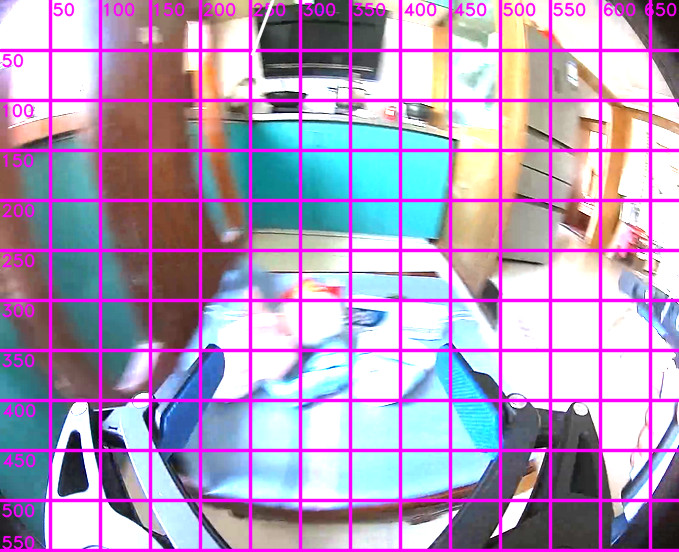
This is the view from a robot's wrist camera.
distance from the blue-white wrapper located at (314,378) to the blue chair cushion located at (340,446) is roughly 80 millimetres
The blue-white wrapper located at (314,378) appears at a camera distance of 268 millimetres.
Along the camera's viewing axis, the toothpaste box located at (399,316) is 347 millimetres out.
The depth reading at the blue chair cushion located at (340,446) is 219 millimetres.
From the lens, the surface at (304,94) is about 1390 millimetres away.
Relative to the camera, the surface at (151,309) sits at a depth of 186 millimetres.
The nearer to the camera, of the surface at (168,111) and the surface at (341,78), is the surface at (168,111).
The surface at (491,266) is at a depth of 1110 millimetres.
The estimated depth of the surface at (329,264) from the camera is 1411 millimetres.
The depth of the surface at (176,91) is 214 millimetres.
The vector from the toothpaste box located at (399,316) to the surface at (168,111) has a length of 390 millimetres.
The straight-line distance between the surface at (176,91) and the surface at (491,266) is 1344 millimetres.
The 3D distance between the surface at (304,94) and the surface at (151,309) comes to 1687 millimetres.
